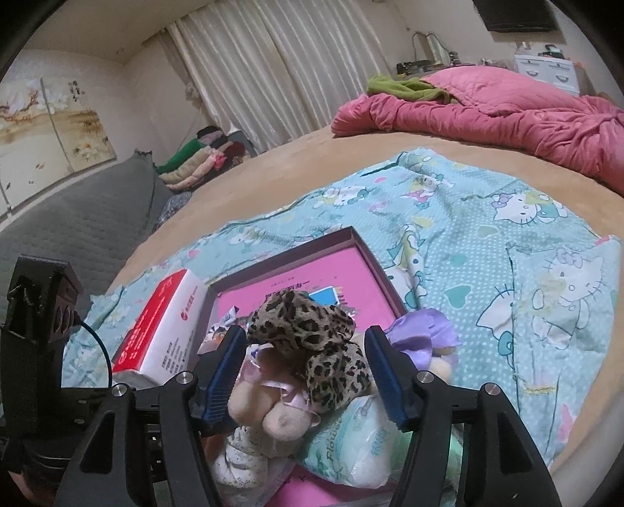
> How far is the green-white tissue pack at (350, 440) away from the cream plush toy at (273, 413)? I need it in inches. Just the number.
1.8
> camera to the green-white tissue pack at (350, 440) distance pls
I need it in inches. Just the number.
3.8
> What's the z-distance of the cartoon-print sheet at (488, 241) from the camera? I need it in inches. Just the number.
8.7
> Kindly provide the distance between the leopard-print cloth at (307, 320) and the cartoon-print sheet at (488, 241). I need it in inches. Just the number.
9.2
